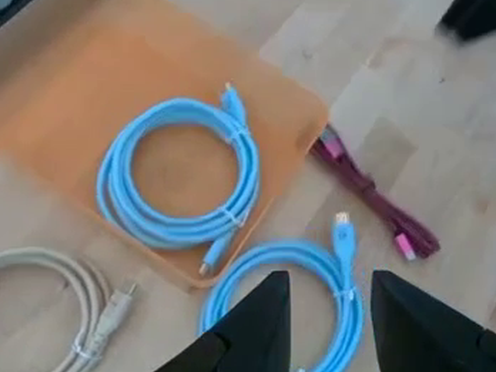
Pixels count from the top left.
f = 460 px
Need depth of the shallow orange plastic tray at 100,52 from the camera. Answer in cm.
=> Roughly 44.2 centimeters from the viewpoint.
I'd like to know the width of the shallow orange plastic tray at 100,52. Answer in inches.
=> Something like 10.9 inches.
